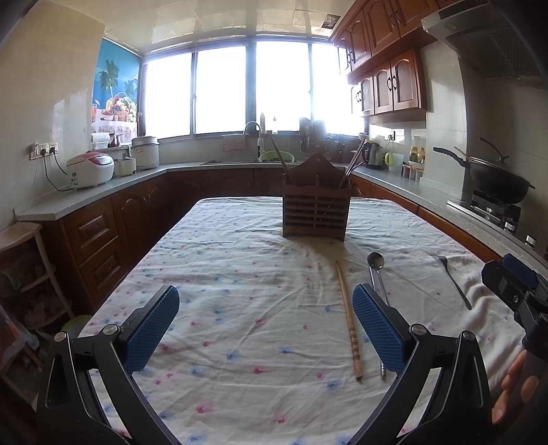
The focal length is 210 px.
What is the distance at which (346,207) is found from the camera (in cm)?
43.1

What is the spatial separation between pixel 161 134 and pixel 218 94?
0.829 metres

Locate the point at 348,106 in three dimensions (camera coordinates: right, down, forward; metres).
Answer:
(0.915, -1.271, 1.898)

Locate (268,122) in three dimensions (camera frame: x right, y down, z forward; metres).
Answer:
(0.048, -1.054, 2.004)

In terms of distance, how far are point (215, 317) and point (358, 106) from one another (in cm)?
215.5

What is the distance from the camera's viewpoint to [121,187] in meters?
1.016

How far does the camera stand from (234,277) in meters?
0.331

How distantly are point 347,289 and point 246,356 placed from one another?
0.609ft

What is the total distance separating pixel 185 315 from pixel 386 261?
37.0cm

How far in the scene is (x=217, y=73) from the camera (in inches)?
76.34

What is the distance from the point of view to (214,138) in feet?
6.692

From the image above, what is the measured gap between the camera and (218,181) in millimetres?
1625

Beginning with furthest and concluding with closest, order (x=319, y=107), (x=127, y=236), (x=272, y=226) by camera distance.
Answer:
(x=319, y=107) → (x=127, y=236) → (x=272, y=226)

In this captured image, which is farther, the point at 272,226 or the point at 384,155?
the point at 384,155

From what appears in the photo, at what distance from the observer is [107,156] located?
104.3 centimetres

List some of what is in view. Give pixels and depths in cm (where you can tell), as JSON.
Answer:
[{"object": "wooden chopstick", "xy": [349, 316], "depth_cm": 24.0}, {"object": "table", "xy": [239, 274], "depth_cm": 34.0}, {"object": "wooden utensil holder", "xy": [315, 205], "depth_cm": 44.2}, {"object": "wok", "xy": [496, 174]}, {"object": "metal spoon", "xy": [375, 261], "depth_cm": 35.0}, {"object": "rice cooker", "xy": [91, 169], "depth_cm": 91.2}]

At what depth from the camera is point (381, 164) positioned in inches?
61.13

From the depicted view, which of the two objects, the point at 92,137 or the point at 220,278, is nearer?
the point at 220,278
